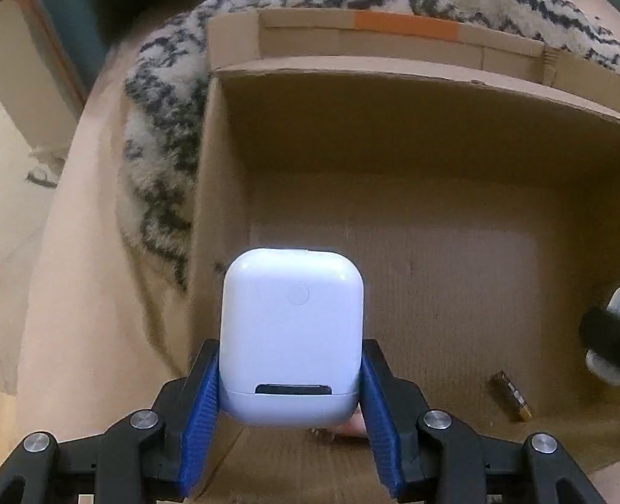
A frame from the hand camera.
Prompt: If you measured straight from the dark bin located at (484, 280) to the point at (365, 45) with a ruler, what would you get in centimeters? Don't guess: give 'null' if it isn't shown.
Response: null

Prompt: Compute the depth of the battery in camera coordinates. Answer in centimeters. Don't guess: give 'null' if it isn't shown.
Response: About 21.2 centimeters.

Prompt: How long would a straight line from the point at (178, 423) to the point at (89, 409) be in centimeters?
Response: About 19.0 centimeters.

